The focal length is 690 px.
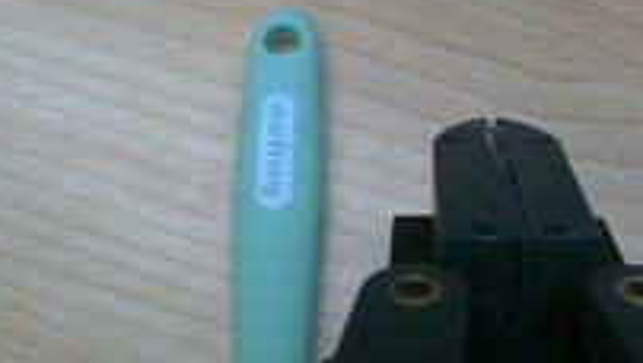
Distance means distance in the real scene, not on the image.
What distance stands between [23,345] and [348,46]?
88 millimetres

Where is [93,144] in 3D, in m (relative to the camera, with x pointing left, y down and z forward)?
(0.047, -0.008, 0.156)

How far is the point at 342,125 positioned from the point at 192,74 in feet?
0.117

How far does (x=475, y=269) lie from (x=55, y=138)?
0.364 feet

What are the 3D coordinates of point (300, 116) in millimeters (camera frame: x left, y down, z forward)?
(4, -14, 146)

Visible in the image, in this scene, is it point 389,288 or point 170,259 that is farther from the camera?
point 170,259

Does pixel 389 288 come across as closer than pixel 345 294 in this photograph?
Yes

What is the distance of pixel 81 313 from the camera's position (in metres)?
0.145

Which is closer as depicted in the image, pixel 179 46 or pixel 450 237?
pixel 450 237

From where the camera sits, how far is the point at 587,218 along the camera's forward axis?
7.6 cm

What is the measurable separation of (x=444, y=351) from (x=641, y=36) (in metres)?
0.121

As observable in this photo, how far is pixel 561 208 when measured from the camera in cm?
7.8

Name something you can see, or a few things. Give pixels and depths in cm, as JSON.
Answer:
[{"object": "mint-green handle", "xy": [278, 189], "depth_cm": 14.0}]

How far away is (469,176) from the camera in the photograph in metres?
0.086

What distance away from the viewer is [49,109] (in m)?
0.160

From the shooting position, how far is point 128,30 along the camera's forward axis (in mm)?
164

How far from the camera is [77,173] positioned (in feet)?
0.506

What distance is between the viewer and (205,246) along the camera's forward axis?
0.480 feet
